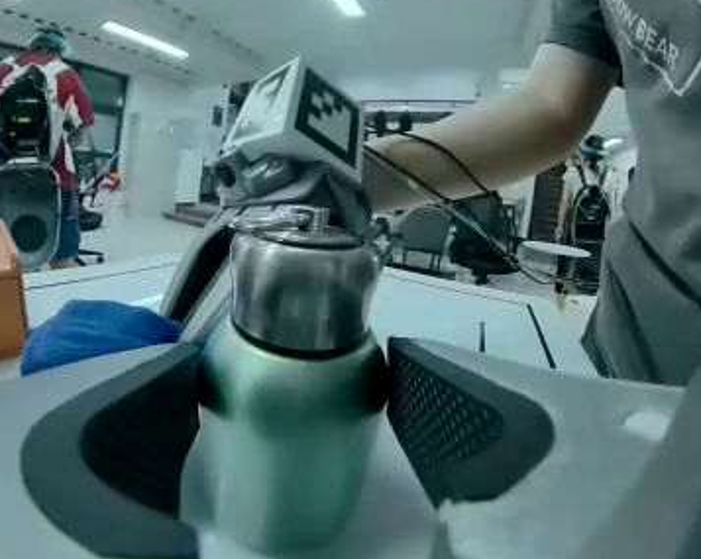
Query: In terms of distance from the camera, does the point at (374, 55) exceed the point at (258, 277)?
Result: yes
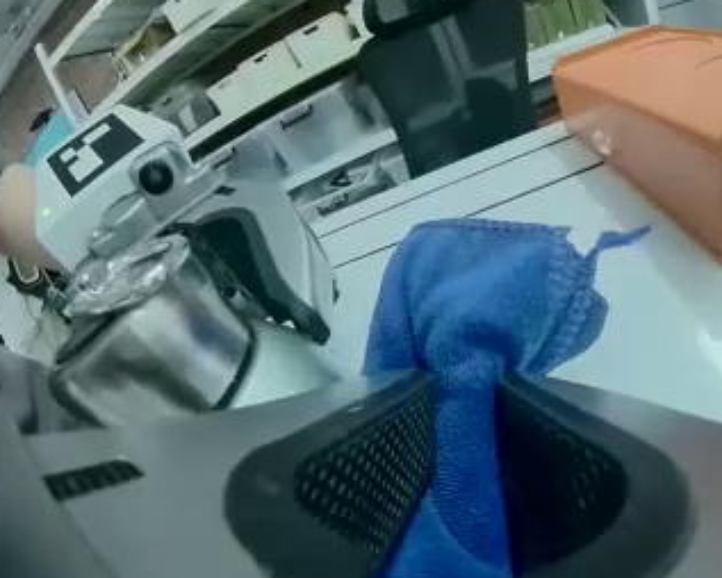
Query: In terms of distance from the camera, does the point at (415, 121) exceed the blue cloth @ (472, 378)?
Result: yes
